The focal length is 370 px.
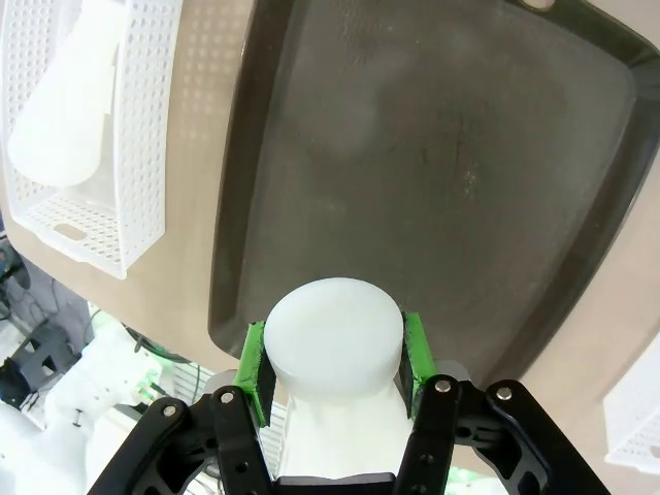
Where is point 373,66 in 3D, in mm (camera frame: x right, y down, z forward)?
(29, -127, 228)

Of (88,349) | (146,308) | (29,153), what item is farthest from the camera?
(88,349)

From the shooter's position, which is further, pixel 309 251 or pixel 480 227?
pixel 309 251

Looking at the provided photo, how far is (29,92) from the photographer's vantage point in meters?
0.27

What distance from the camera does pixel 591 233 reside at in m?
0.23

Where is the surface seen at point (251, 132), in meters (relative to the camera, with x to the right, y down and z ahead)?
(-0.059, -0.091, 0.262)

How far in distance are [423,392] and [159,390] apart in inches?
29.01

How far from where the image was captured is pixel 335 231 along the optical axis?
0.29 meters

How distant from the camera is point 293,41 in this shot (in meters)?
0.23

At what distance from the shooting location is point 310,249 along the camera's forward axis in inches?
12.16

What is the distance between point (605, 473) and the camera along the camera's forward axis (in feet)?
1.15

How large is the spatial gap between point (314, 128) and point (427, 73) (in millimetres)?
90

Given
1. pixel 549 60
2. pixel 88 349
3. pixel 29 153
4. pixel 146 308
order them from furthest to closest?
pixel 88 349 > pixel 146 308 > pixel 29 153 > pixel 549 60

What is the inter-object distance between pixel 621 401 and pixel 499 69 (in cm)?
32.2

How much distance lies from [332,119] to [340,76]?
31 millimetres

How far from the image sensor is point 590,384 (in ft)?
0.97

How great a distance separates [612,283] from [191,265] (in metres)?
0.39

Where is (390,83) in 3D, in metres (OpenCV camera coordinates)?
(0.040, -0.116, 0.231)

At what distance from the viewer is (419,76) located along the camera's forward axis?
22.3 centimetres

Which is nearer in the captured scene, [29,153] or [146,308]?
[29,153]

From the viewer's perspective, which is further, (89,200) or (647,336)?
(89,200)

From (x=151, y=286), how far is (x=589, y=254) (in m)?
0.43

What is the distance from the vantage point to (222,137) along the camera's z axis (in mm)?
286
